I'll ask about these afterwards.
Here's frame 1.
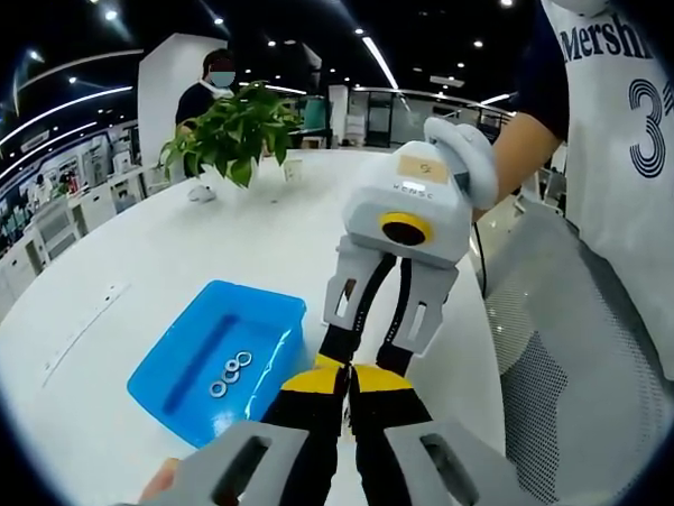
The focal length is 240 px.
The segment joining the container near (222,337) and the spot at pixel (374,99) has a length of 6.700 m.
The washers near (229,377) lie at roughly 0.195 m from the camera.
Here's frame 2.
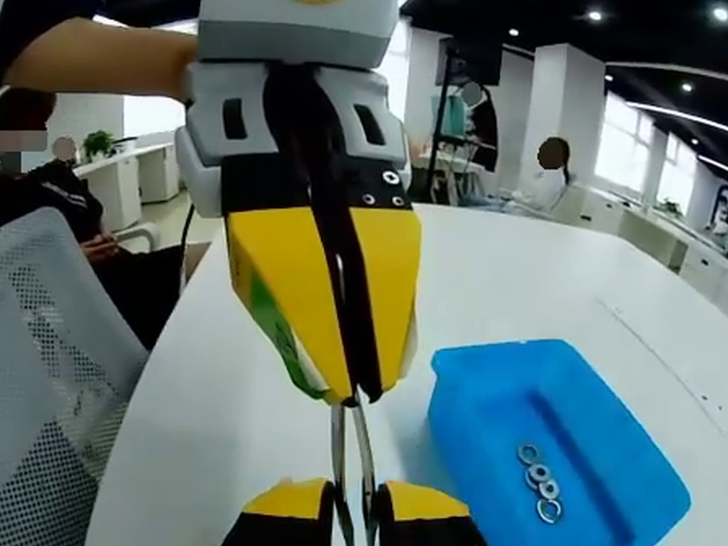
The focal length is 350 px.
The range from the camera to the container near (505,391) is 0.238 m.
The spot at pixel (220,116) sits 0.095 m from the camera.
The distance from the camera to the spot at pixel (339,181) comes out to 0.095 m.
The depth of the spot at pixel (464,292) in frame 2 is 0.410 m.
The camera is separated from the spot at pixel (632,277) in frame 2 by 0.581 m.
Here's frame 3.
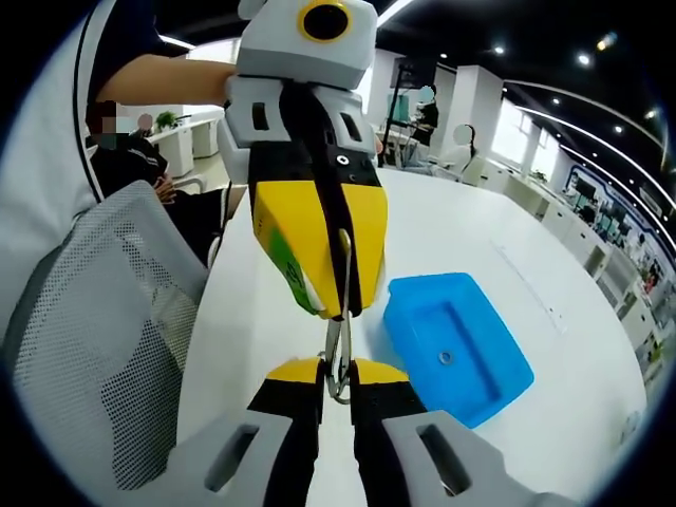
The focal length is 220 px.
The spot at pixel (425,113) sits 1.544 m from the camera.
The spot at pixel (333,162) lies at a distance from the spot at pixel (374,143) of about 0.033 m.
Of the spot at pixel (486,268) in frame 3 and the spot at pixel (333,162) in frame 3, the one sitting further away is the spot at pixel (486,268) in frame 3.
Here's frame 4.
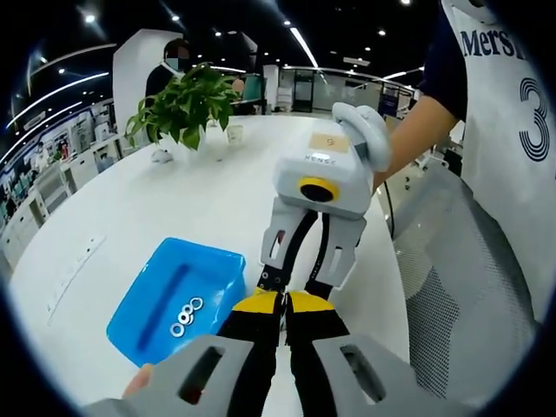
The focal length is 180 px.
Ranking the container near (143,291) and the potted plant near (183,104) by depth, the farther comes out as the potted plant.
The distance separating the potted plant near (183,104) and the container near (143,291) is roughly 0.457 m.
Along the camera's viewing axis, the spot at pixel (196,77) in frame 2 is 0.102 m out.
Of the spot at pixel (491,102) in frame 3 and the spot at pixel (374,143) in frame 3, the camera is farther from the spot at pixel (491,102) in frame 3.
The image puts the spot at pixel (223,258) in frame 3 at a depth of 0.296 m.
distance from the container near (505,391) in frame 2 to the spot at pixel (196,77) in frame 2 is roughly 0.274 m
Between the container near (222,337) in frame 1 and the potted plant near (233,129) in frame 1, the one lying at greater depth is the potted plant.
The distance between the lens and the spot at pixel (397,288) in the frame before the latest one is 0.227 m.
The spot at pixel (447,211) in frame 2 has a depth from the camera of 0.794 m.
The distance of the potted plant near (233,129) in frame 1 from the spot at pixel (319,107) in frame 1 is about 1.384 m.
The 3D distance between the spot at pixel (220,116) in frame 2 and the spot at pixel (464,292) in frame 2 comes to 0.365 m.
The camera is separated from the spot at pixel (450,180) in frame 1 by 0.104 m.
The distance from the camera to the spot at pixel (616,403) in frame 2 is 0.174 m.
